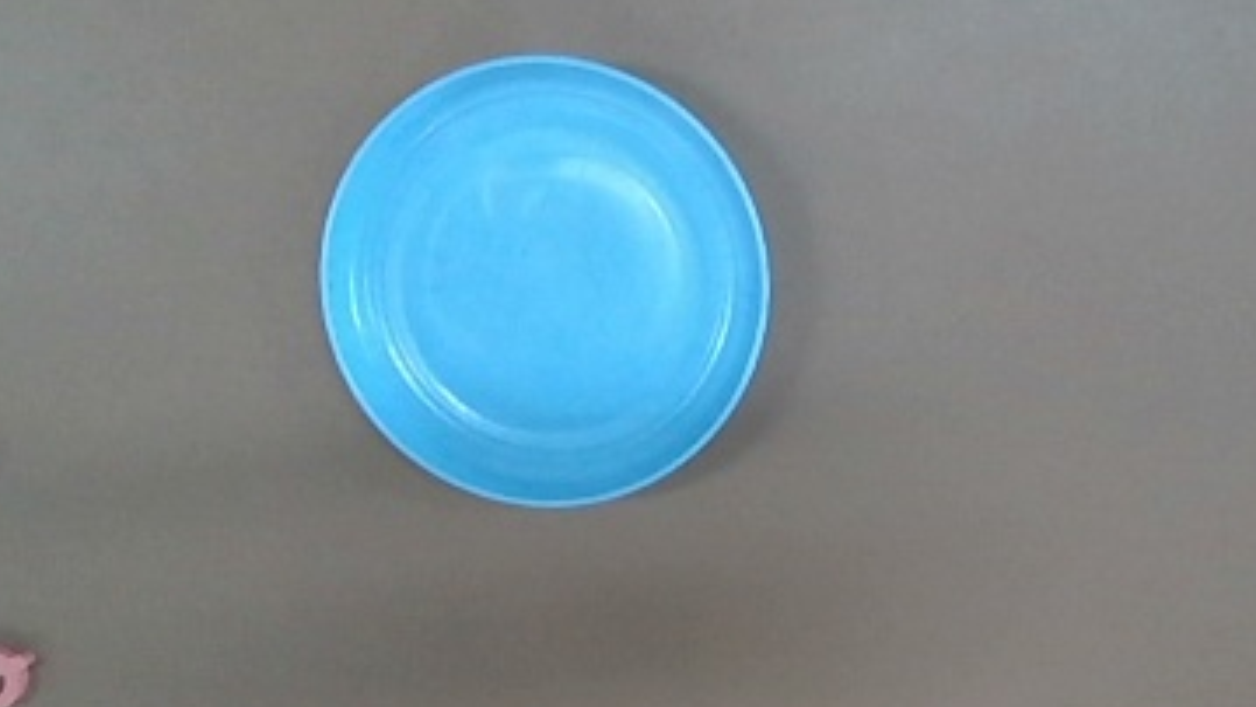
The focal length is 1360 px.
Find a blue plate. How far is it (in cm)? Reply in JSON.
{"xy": [547, 257], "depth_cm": 61.2}
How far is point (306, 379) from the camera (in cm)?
63.2
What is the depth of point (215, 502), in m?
0.645
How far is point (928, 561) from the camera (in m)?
0.636
